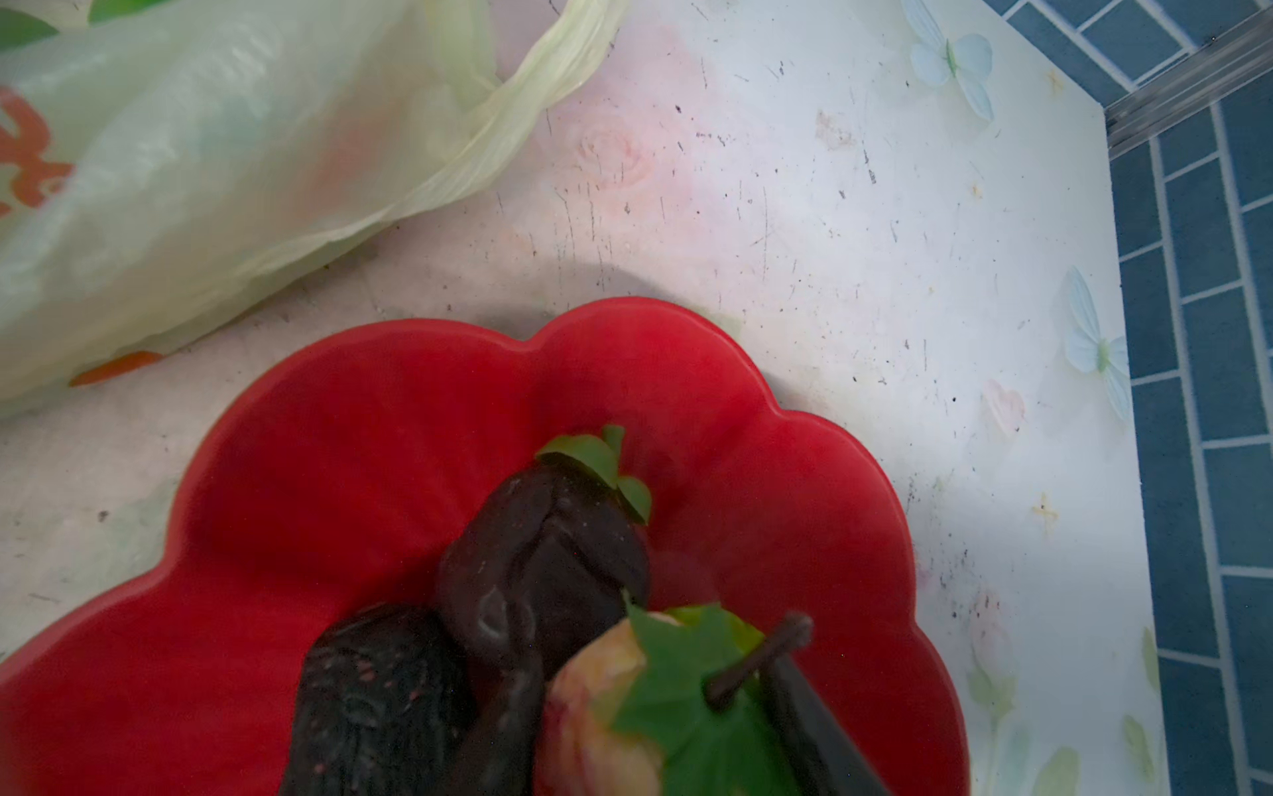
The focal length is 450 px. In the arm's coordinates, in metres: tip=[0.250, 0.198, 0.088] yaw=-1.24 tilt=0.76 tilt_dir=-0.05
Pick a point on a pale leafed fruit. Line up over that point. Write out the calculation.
Pale leafed fruit: at (592, 717)
Where the gripper would land: (641, 672)
Error right in the picture ≈ -0.015 m
Error up in the picture ≈ 0.000 m
Picture right, in the arm's axes = (cos(yaw), sin(yaw)) = (cos(-1.24), sin(-1.24)) = (0.325, -0.946)
Picture up, in the arm's axes = (-sin(yaw), cos(yaw)) = (0.946, 0.325)
Move = error right · picture right + error up · picture up = -0.015 · (0.325, -0.946) + 0.000 · (0.946, 0.325) = (-0.005, 0.014) m
Goal = tip + move = (0.250, 0.198) + (-0.005, 0.014) = (0.245, 0.212) m
Length of the move = √((-0.005)² + 0.014²) = 0.015 m
Lined up to begin with (within 0.02 m)? 0.015 < 0.02, so yes
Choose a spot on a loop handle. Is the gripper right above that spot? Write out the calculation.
Loop handle: at (544, 83)
Where the gripper would land: (641, 672)
Error right in the picture ≈ -0.026 m
Error up in the picture ≈ 0.149 m
Picture right, in the arm's axes = (cos(yaw), sin(yaw)) = (cos(-1.24), sin(-1.24)) = (0.325, -0.946)
Picture up, in the arm's axes = (-sin(yaw), cos(yaw)) = (0.946, 0.325)
Move = error right · picture right + error up · picture up = -0.026 · (0.325, -0.946) + 0.149 · (0.946, 0.325) = (0.133, 0.073) m
Goal = tip + move = (0.250, 0.198) + (0.133, 0.073) = (0.383, 0.271) m
Length of the move = √(0.133² + 0.073²) = 0.152 m
Lined up (within 0.02 m)? 0.152 ≥ 0.02, so no
